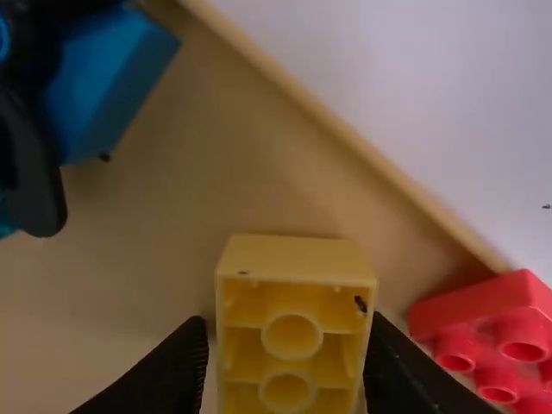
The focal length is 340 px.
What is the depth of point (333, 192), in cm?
8.6
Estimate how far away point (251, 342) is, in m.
0.077
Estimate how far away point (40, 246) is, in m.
0.094
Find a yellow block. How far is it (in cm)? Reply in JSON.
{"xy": [293, 258], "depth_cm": 7.7}
